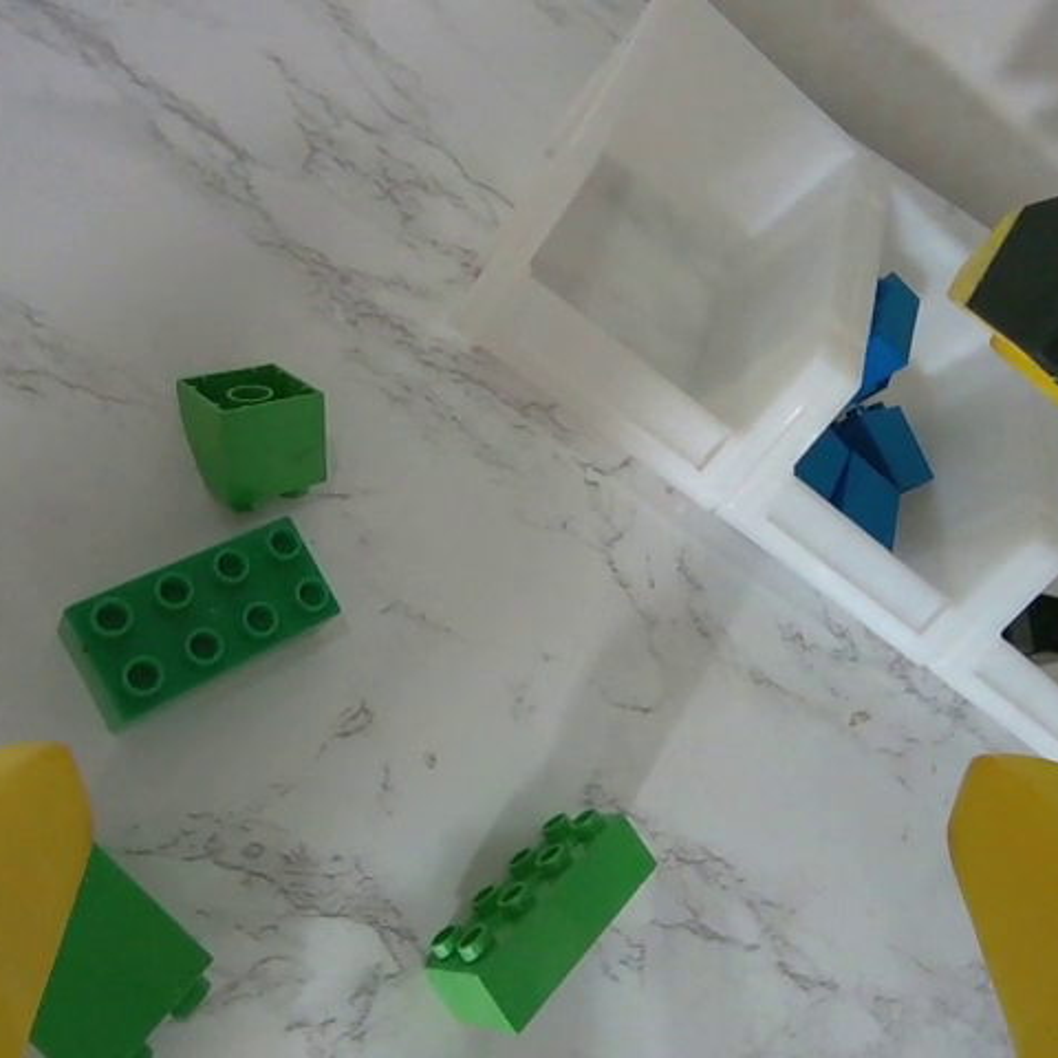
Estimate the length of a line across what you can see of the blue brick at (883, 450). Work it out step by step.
Real span: about 3.9 cm
Opposite edges: (864, 410), (902, 490)
Span in the image = sqrt((902 - 864)^2 + (490 - 410)^2) = 89 px
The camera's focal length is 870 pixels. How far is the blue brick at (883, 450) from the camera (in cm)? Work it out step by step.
Distance = focal length * real span / span in the image = 870 * 3.9 / 89 = 38.1 cm
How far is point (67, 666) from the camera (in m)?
0.219
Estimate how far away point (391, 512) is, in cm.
28.3
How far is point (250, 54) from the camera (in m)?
0.322
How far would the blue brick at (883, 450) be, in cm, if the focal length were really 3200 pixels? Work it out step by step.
Distance = focal length * real span / span in the image = 3200 * 3.9 / 89 = 140.2 cm
